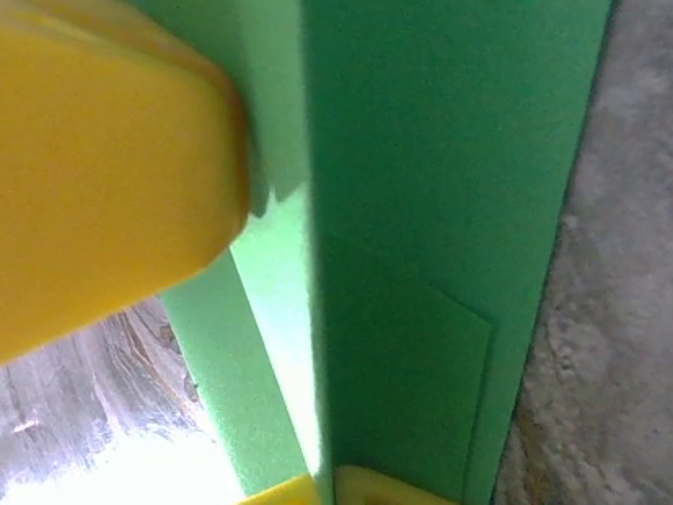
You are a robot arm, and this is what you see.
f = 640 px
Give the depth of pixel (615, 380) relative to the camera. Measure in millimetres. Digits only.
62
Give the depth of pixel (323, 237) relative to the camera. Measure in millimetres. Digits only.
80
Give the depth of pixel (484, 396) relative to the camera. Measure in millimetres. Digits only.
72
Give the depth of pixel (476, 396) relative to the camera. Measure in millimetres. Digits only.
73
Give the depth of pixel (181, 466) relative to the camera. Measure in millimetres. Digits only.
138
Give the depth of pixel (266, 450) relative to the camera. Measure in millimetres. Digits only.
109
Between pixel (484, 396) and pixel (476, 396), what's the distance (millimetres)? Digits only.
1
